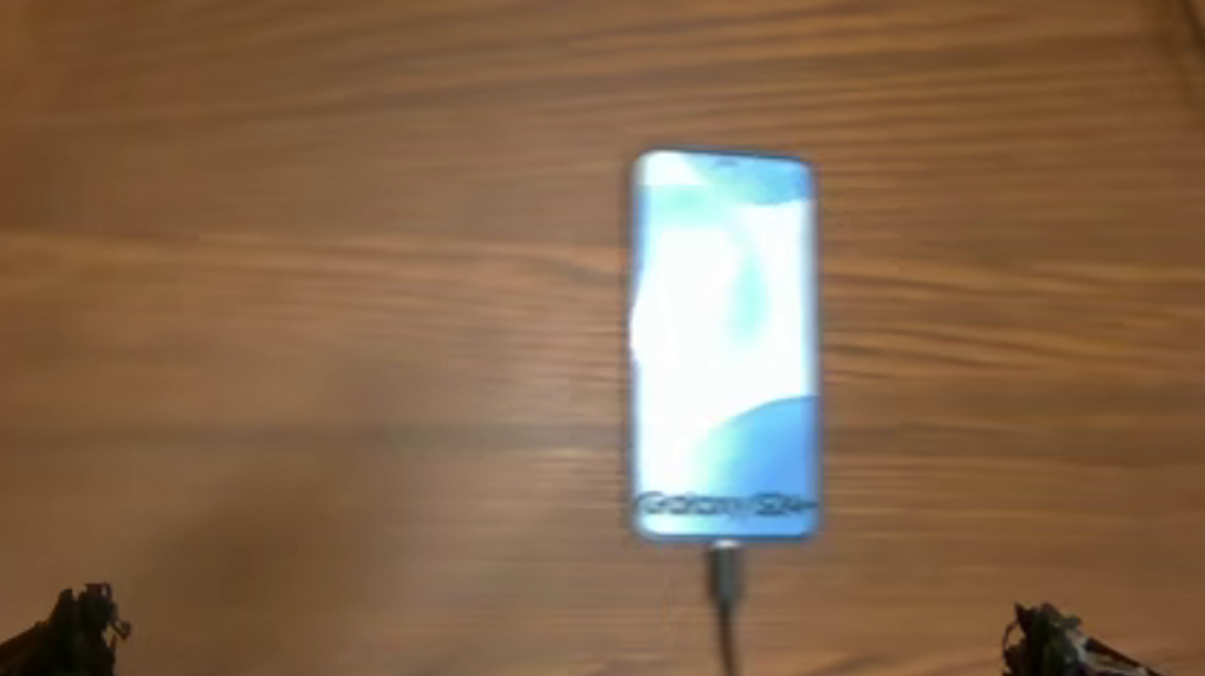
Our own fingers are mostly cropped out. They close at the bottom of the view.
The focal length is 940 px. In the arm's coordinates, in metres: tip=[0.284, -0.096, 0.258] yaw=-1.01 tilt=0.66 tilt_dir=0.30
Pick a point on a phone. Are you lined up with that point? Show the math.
Phone: at (726, 267)
Going straight down, the gripper lands at: (432, 548)
Offset right in the image ≈ 0.114 m
Offset up in the image ≈ 0.112 m
Image right, in the arm's axes = (cos(yaw), sin(yaw)) = (cos(-1.01), sin(-1.01)) = (0.532, -0.847)
Image up, in the arm's axes = (-sin(yaw), cos(yaw)) = (0.847, 0.532)
Move = offset right × image right + offset up × image up = 0.114 × (0.532, -0.847) + 0.112 × (0.847, 0.532) = (0.156, -0.037) m
Goal = tip + move = (0.284, -0.096) + (0.156, -0.037) = (0.440, -0.133) m
Distance to move = √(0.156² + (-0.037)²) = 0.160 m
Lined up (within 0.02 m)? 0.160 ≥ 0.02, so no
